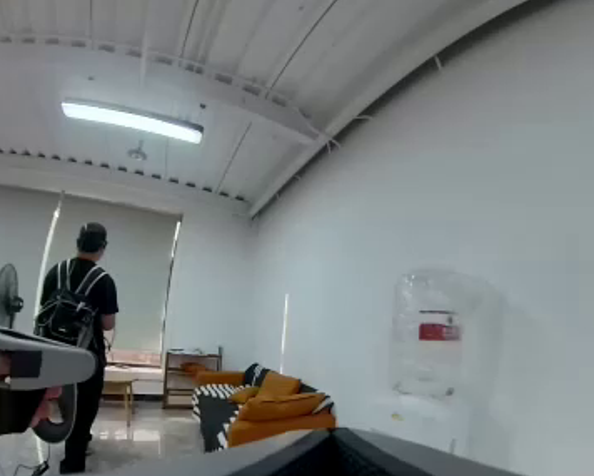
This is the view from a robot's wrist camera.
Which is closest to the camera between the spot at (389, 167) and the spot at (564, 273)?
spot at (564, 273)
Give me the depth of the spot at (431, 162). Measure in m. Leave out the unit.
1.44
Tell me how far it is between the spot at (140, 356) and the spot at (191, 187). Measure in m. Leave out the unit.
2.65
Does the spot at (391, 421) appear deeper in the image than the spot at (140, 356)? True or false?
false
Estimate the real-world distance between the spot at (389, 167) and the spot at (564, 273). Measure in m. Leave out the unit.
1.31
